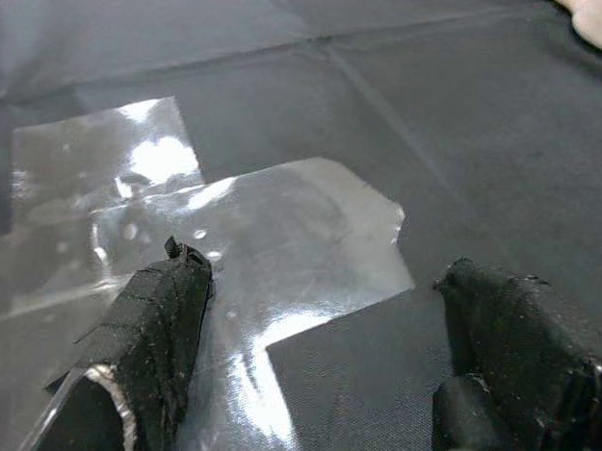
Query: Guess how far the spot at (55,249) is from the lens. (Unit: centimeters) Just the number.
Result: 12.7
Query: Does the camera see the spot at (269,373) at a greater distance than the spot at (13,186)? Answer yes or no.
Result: No
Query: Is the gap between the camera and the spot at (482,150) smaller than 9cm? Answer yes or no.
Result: No
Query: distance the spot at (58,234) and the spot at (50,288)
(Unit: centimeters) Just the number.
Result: 2.1
